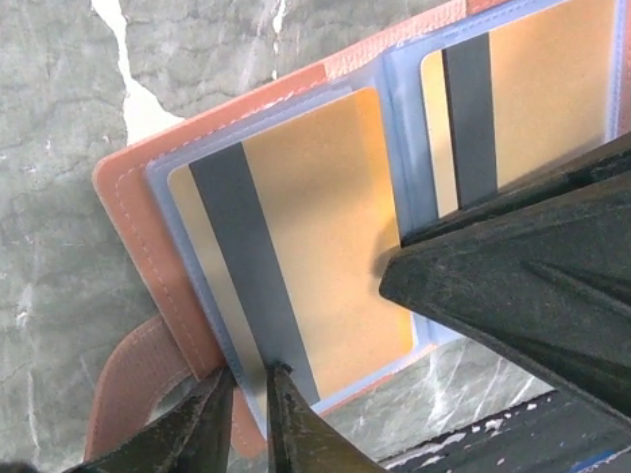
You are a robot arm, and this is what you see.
Input: How far must I translate sideways so my jaws align with the card at (286, 210), in centimetres?
Output: 0.3 centimetres right.
Input: How deep is the card at (286, 210) relative to the fingertips, in the gripper's pointing direction, in centimetres?
Output: 2.1 centimetres.
